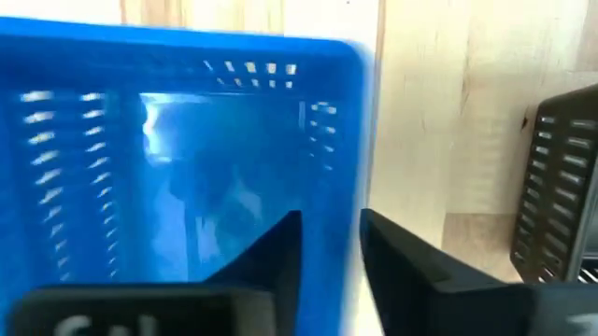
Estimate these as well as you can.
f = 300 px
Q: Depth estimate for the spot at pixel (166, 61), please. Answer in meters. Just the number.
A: 0.099
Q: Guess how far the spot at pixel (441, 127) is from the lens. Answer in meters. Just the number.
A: 0.153
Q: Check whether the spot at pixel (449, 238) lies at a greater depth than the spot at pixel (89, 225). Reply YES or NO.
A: YES.
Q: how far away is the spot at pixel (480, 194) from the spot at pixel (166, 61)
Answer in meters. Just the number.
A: 0.161
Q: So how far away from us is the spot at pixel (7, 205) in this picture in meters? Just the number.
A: 0.102
